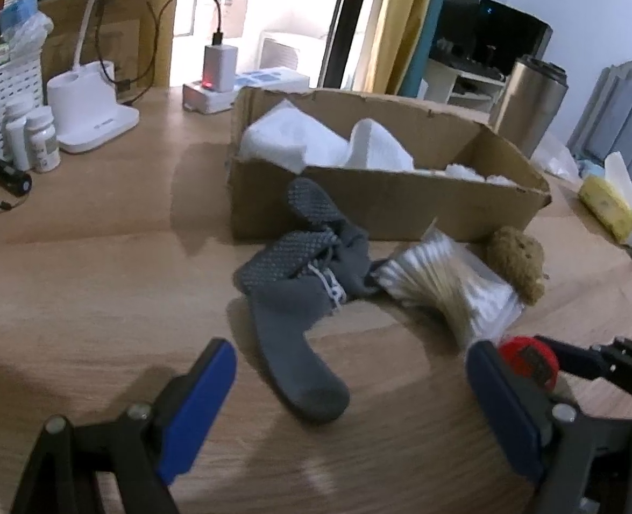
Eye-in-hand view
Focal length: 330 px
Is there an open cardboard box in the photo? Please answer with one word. Yes
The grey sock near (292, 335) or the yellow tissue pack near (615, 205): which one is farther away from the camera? The yellow tissue pack
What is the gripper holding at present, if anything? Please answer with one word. Nothing
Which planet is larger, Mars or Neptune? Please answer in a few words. Neptune is larger.
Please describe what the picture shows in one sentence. A gripper with two open jaws faces a wooden table holding grey socks, a clear bag of thin sticks, a small fuzzy brown object and an open cardboard box with white items inside, with a room visible in the background.
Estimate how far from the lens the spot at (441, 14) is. 47.8 inches
